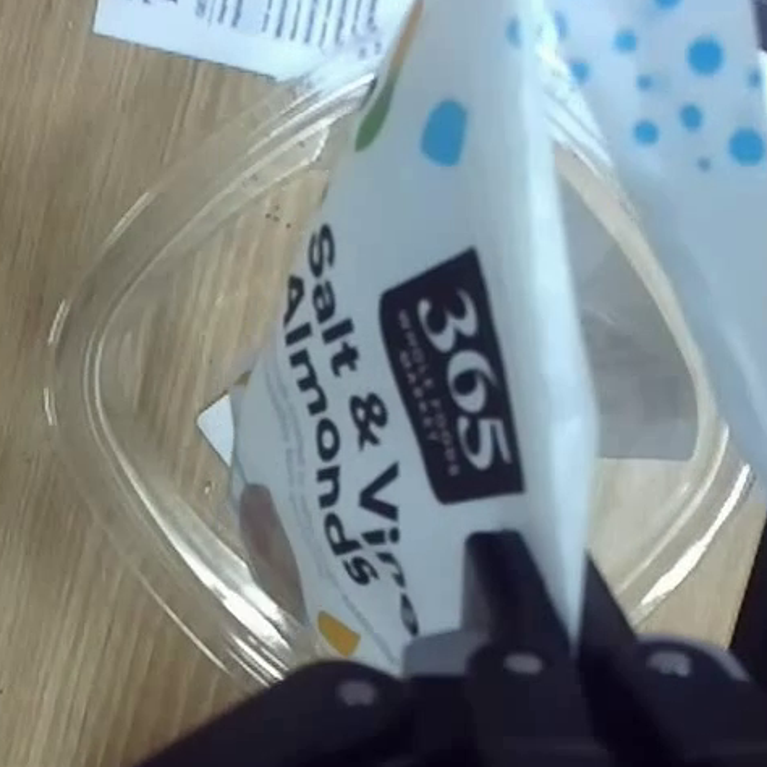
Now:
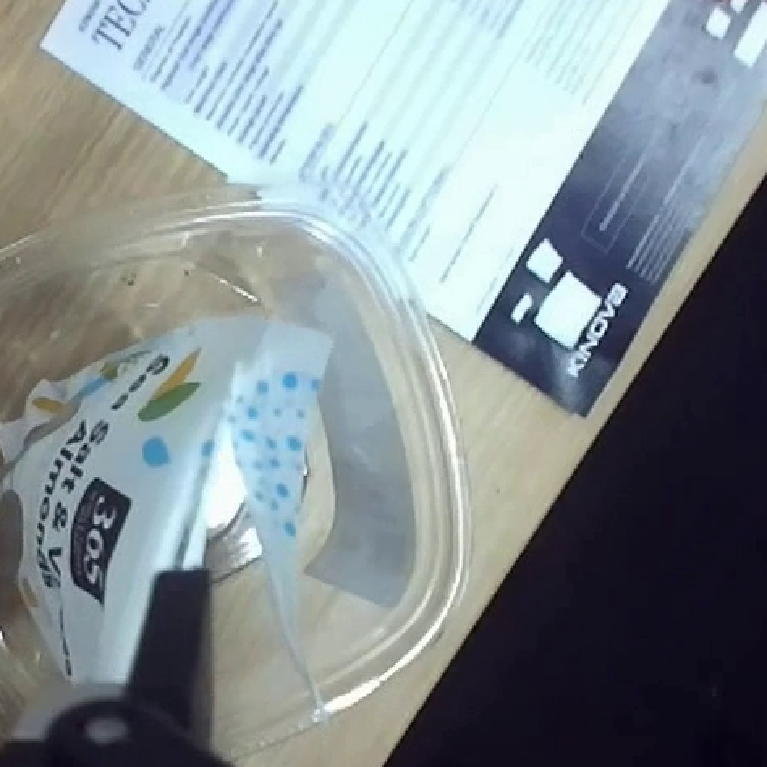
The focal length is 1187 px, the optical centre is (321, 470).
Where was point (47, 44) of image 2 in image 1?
[100, 26]
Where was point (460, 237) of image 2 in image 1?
hidden
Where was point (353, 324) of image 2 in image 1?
hidden
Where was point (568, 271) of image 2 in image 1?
[757, 50]
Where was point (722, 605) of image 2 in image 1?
out of view
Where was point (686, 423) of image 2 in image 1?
out of view
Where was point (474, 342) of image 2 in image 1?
hidden
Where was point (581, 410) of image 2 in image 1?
out of view
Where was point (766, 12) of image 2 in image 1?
out of view
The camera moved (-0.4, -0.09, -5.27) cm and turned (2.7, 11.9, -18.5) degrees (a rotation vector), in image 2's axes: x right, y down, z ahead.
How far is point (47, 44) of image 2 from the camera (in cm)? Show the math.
In image 1: (100, 26)
Lens distortion: small
Corrected for the turn = (100, 26) rotated by (-2.7, -11.9, 18.5) degrees = (-5, -20)
Disparity in y = -20 - 44 = -64 px
Pixels from centre = -20 - 470 = -490 px
Depth = (focal length * move down - pixels from centre * move ahead) / disparity = (1187 * (-0.09) - (-490) * (-5.27)) / (-64) = (-106.83 - 2582.3) / (-64) = -2689.13 / (-64) = 42.0 cm
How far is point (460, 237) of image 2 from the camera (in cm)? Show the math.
In image 1: hidden, so can't triangulate
Estimated depth ≈ 49.2 cm
